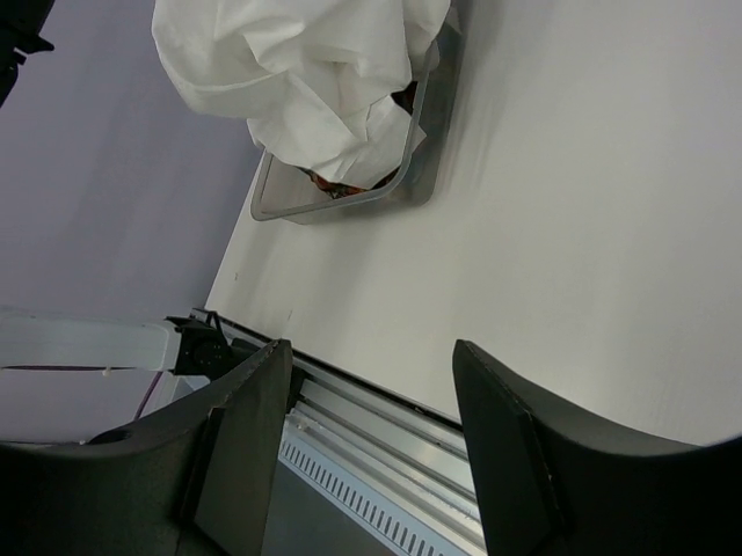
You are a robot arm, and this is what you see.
Question: Say whether the arm needs to shift left or right to align with the white shirt @ <313, 71>. Reply in plain English.
Answer: Hmm, left.

Question: How far forward along the gripper's axis does the white shirt @ <313, 71> sit relative to the gripper's fingertips? Reply in plain English.
Answer: Something like 16.2 inches.

